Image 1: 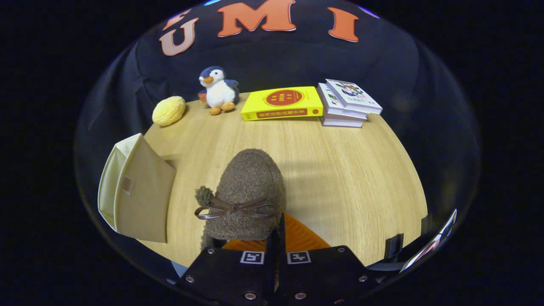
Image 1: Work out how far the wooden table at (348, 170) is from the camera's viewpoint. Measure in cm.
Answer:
32.3
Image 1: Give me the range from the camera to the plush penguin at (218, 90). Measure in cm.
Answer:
42.6
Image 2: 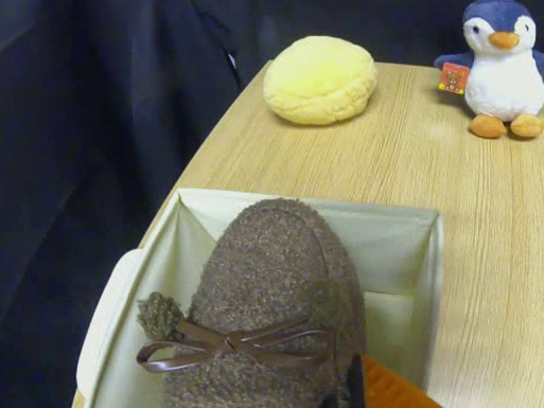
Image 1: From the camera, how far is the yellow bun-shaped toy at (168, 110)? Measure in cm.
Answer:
41.2
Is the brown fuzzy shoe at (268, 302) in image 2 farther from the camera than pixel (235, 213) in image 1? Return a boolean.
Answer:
True
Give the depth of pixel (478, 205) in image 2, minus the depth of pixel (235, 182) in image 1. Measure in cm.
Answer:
21.1
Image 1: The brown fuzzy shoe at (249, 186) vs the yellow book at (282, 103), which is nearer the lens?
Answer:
brown fuzzy shoe
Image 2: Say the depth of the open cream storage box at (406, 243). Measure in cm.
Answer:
22.7
